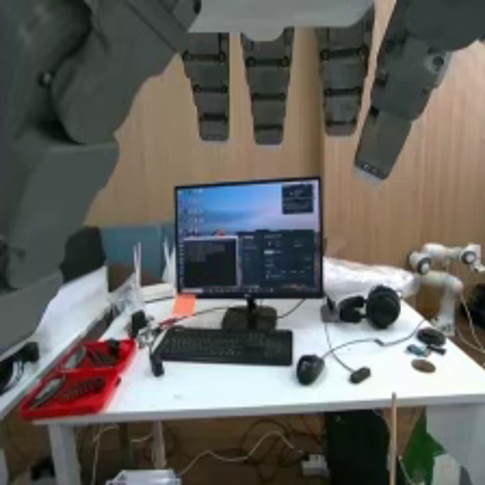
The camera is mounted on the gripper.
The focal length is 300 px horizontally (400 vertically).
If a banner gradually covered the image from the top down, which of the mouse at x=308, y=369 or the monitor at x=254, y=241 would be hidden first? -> the monitor
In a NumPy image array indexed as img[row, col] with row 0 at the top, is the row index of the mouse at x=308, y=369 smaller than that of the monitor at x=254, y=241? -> no
